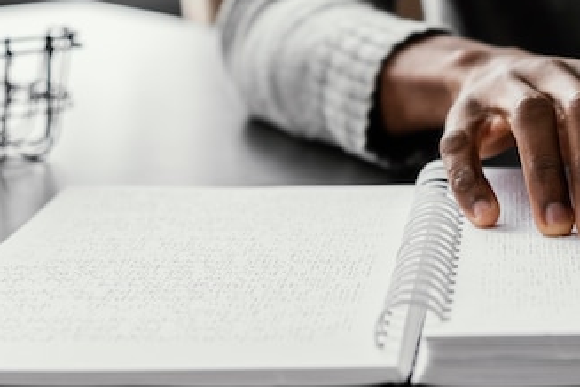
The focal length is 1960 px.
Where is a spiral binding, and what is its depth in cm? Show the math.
Pixel: (424, 256)
Endpoints: (384, 345), (444, 169)
Apparent size = sqrt((444 - 384)**2 + (345 - 169)**2) = 186 px
Physical size ~ 8.2 cm
Distance from the camera = focal length * physical size / apparent size = 1960 * 8.2 / 186 = 86.4 cm
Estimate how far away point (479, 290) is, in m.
0.828
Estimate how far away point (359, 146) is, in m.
1.143
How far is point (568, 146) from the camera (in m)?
0.953
